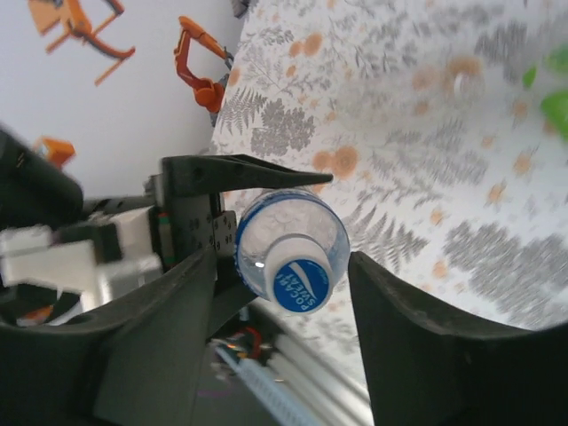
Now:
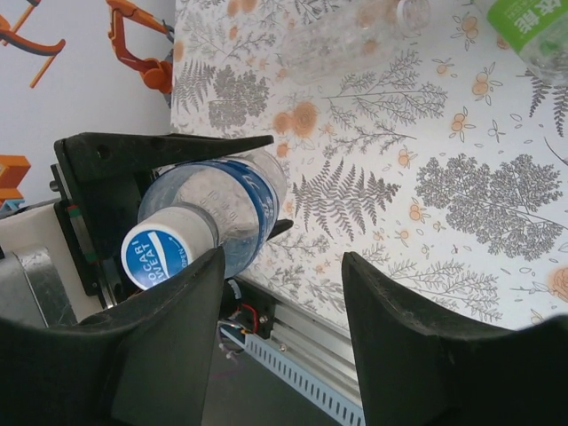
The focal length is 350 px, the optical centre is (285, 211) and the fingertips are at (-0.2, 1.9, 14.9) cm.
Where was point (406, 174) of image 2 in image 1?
[436, 232]
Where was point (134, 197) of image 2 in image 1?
[205, 211]
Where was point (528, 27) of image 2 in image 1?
out of view
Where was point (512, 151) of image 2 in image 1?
[544, 231]
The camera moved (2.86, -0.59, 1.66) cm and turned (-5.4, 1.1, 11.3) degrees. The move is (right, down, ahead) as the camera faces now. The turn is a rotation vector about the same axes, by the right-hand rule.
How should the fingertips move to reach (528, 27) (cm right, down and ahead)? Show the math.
Same point in image 1: out of view, so can't triangulate
Depth by eye ~ 24.2 cm
Right of the camera ~ 17.0 cm
Down from the camera ~ -12.9 cm
Offset = (right, down, depth) - fingertips = (17.0, -12.9, 24.2) - (-0.2, 1.9, 14.9) = (17.2, -14.8, 9.3) cm
Would the fingertips close on that exact spot? no
